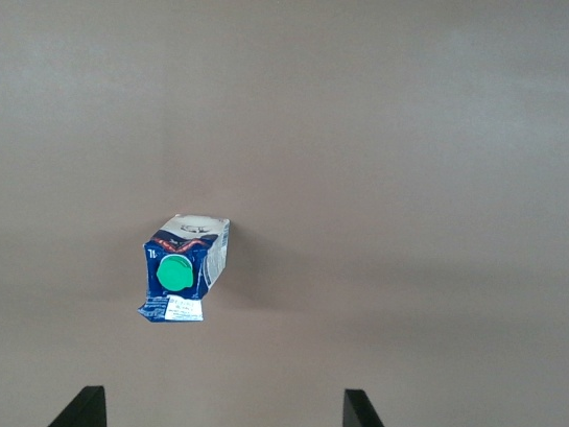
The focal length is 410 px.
- the milk at pixel (185, 274) left/right of gripper: Left.
- the milk at pixel (185, 274) vertical displacement from TCP boresight, wrist camera: Up by 0.6 in.
- tool tip to the milk at pixel (185, 274) along axis: 8.2 in.
